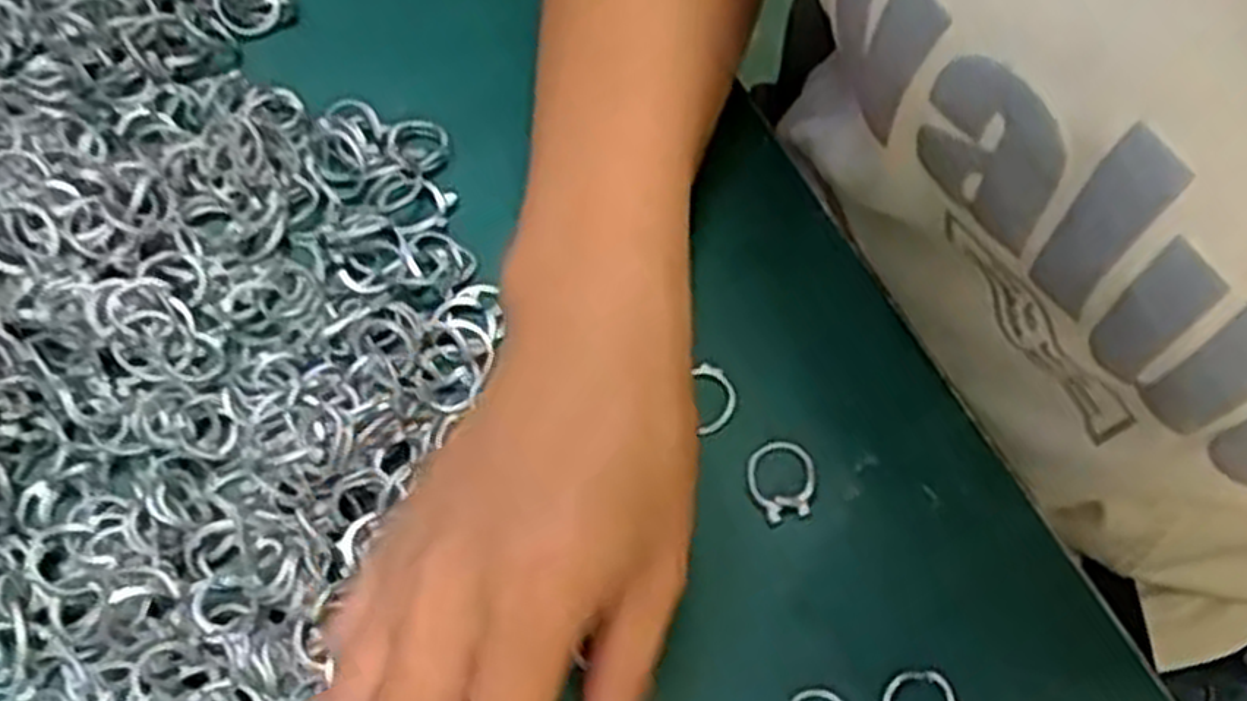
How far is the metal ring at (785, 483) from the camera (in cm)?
35.9
